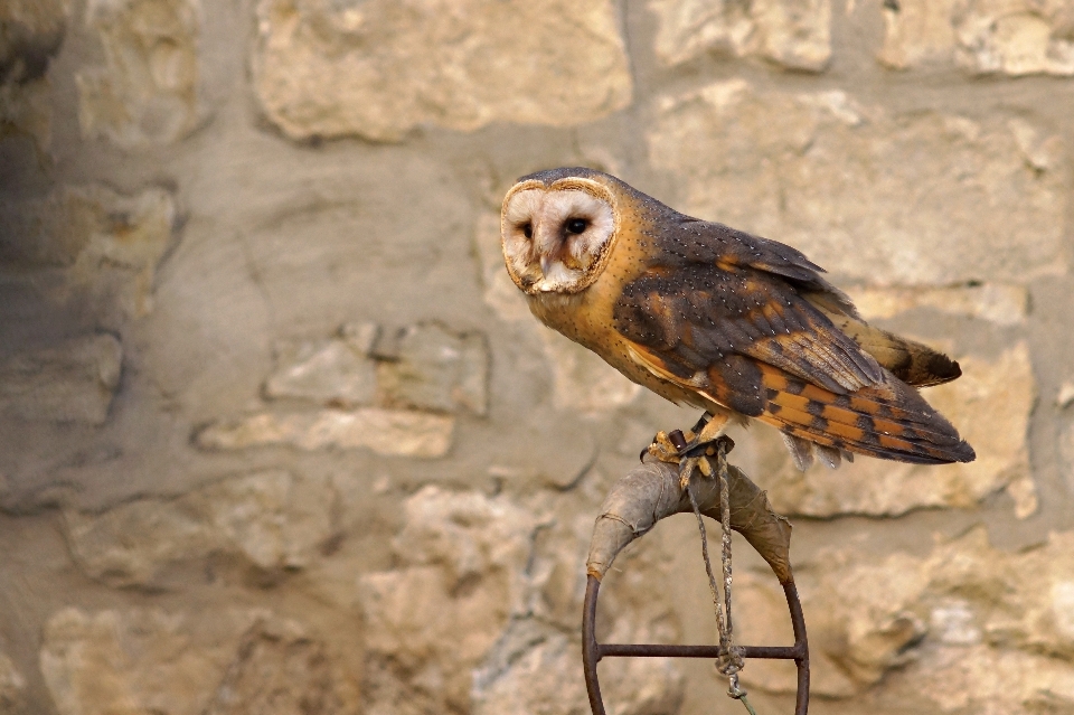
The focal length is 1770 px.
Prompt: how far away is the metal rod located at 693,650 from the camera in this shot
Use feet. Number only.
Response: 4

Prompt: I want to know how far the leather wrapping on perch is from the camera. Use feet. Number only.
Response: 4

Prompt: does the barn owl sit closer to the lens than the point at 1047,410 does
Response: yes

